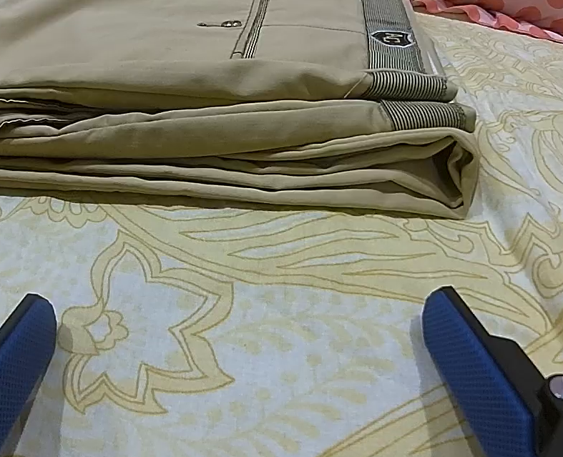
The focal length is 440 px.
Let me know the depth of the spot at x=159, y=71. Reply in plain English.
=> Measured from the camera, the spot at x=159, y=71 is 4.9 in away.
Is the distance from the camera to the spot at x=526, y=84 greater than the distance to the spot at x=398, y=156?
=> yes
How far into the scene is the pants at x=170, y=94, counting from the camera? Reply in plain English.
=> The pants at x=170, y=94 is at a depth of 4.9 in.
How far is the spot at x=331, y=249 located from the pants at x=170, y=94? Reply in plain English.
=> A string stretched from the spot at x=331, y=249 to the pants at x=170, y=94 would measure 2.6 in.
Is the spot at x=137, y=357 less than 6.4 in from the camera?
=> yes
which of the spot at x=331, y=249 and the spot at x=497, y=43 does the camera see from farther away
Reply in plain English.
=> Between the spot at x=331, y=249 and the spot at x=497, y=43, the object deeper in the scene is the spot at x=497, y=43.
